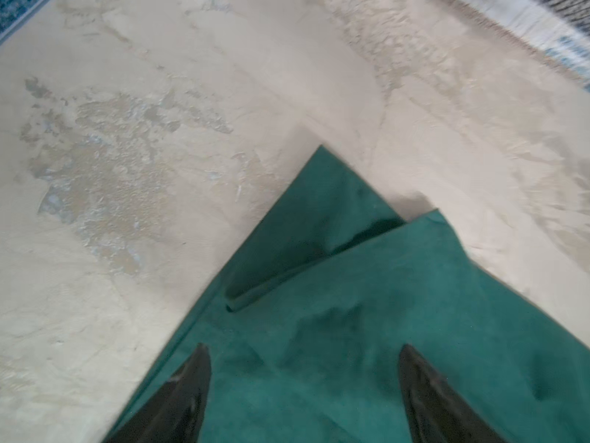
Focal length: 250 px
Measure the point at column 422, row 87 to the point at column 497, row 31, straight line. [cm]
12.3 cm.

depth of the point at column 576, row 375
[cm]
17.5 cm.

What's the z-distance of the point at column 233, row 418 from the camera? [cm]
14.7 cm.

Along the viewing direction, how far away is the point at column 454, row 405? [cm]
6.3 cm.

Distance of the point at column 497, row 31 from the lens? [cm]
24.3 cm.

